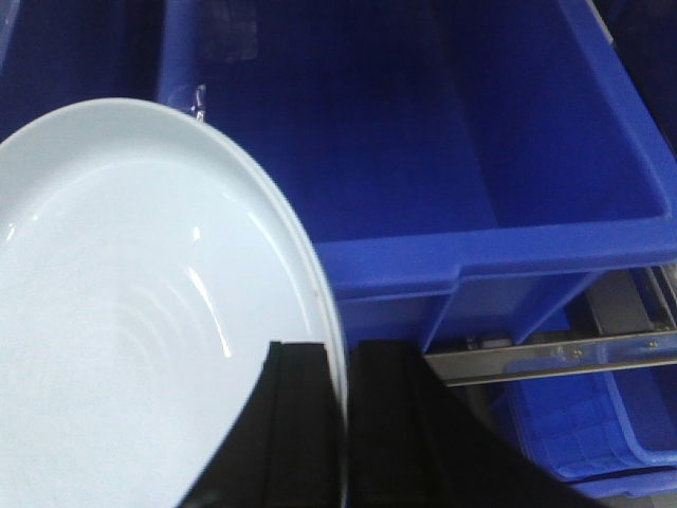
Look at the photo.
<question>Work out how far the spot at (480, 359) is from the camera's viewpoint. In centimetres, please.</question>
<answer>about 38.4cm</answer>
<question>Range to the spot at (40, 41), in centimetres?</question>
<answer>about 33.2cm</answer>
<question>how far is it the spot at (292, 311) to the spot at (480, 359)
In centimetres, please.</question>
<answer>about 28.1cm</answer>
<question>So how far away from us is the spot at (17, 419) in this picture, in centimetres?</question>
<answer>about 16.3cm</answer>
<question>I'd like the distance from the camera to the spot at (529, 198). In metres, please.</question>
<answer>about 0.376m</answer>
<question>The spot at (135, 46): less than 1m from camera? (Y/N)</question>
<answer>Y</answer>
